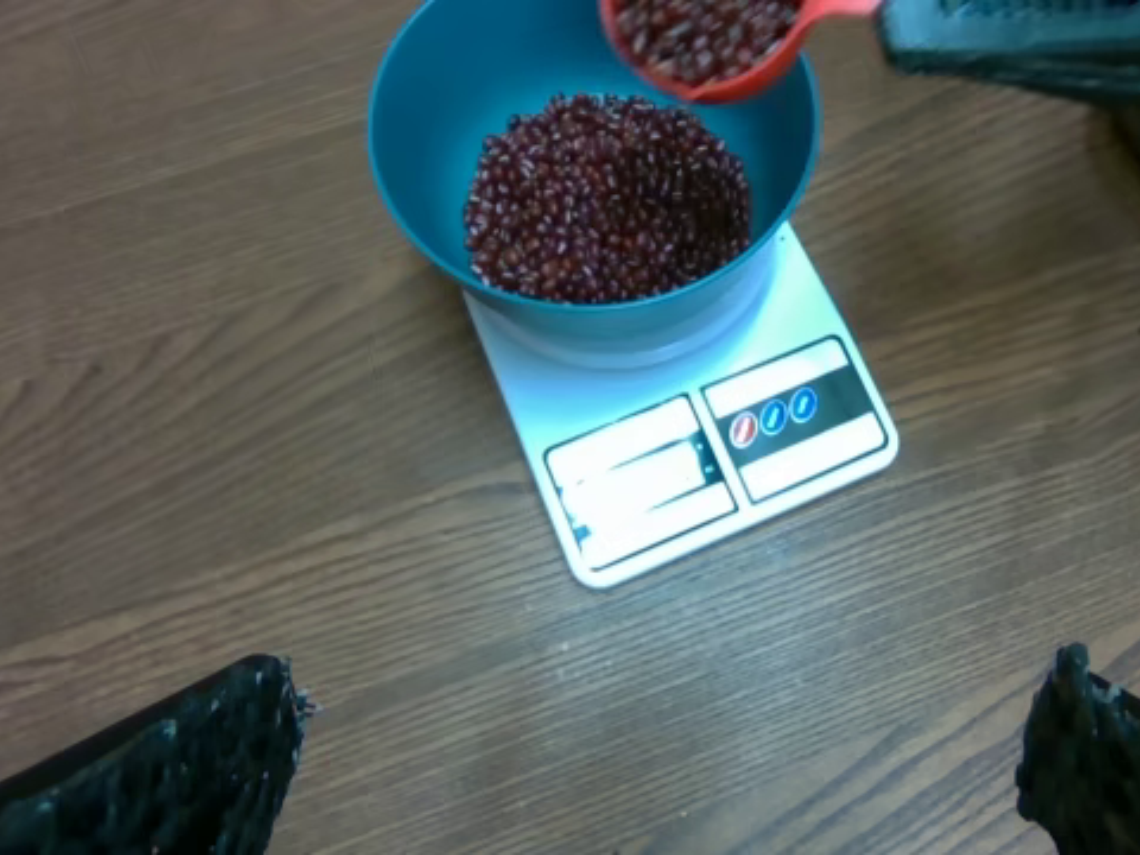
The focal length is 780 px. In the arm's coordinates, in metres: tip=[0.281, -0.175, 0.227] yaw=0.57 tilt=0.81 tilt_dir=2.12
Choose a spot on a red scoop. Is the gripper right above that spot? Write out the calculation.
Red scoop: at (744, 86)
Where the gripper would land: (653, 712)
Offset right in the image ~ 0.022 m
Offset up in the image ~ 0.171 m
Image right, in the arm's axes = (cos(yaw), sin(yaw)) = (cos(0.57), sin(0.57)) = (0.842, 0.540)
Image up, in the arm's axes = (-sin(yaw), cos(yaw)) = (-0.540, 0.842)
Move = offset right * image right + offset up * image up = 0.022 * (0.842, 0.540) + 0.171 * (-0.540, 0.842) = (-0.074, 0.156) m
Target = tip + move = (0.281, -0.175) + (-0.074, 0.156) = (0.207, -0.019) m
Distance to move = sqrt((-0.074)**2 + 0.156**2) = 0.173 m
Lined up (within 0.02 m)? 0.173 >= 0.02, so no
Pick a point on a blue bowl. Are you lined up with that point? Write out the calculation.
Blue bowl: at (485, 55)
Where the gripper would land: (653, 712)
Offset right in the image ~ -0.077 m
Offset up in the image ~ 0.260 m
Image right, in the arm's axes = (cos(yaw), sin(yaw)) = (cos(0.57), sin(0.57)) = (0.842, 0.540)
Image up, in the arm's axes = (-sin(yaw), cos(yaw)) = (-0.540, 0.842)
Move = offset right * image right + offset up * image up = -0.077 * (0.842, 0.540) + 0.260 * (-0.540, 0.842) = (-0.205, 0.177) m
Target = tip + move = (0.281, -0.175) + (-0.205, 0.177) = (0.076, 0.002) m
Distance to move = sqrt((-0.205)**2 + 0.177**2) = 0.271 m
Lined up (within 0.02 m)? 0.271 >= 0.02, so no
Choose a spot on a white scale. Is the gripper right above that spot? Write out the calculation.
White scale: at (689, 431)
Where the gripper would land: (653, 712)
Offset right in the image ~ 0.013 m
Offset up in the image ~ 0.113 m
Image right, in the arm's axes = (cos(yaw), sin(yaw)) = (cos(0.57), sin(0.57)) = (0.842, 0.540)
Image up, in the arm's axes = (-sin(yaw), cos(yaw)) = (-0.540, 0.842)
Move = offset right * image right + offset up * image up = 0.013 * (0.842, 0.540) + 0.113 * (-0.540, 0.842) = (-0.050, 0.102) m
Target = tip + move = (0.281, -0.175) + (-0.050, 0.102) = (0.231, -0.073) m
Distance to move = sqrt((-0.050)**2 + 0.102**2) = 0.114 m
Lined up (within 0.02 m)? 0.114 >= 0.02, so no
